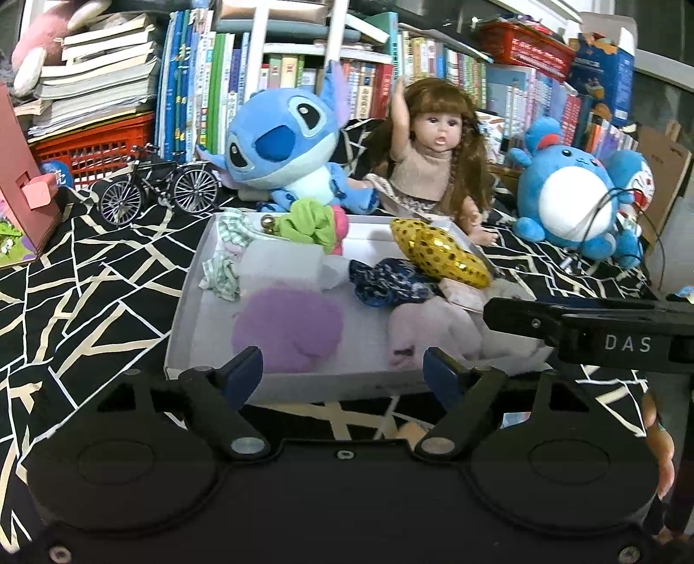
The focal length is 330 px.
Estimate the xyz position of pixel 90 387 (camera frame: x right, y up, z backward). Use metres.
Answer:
(-0.186, -0.083, -0.171)

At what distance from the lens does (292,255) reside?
9.88 inches

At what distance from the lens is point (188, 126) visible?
0.39 m

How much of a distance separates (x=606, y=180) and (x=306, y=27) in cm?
56.3

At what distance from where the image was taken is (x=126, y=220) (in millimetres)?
374

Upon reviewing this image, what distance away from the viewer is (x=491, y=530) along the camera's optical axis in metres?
0.03

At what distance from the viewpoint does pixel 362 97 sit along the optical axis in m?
0.47

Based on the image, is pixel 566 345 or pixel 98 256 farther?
pixel 98 256

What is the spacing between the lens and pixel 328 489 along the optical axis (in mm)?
47

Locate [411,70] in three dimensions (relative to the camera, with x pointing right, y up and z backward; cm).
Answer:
(12.0, 36.8, -49.3)

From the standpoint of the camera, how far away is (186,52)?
1.070 feet

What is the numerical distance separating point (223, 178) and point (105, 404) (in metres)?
0.41

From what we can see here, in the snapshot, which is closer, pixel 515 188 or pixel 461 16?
pixel 515 188

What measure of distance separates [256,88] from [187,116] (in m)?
0.11

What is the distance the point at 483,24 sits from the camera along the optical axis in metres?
0.53

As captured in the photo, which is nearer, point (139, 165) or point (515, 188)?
point (139, 165)

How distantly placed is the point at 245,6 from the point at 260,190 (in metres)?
0.29

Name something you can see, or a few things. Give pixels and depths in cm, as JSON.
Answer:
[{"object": "fluffy lilac pompom", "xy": [289, 330], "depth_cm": 20.9}, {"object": "lime green scrunchie", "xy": [306, 224], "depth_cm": 29.6}, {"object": "shallow white cardboard tray", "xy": [191, 278], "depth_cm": 24.9}]
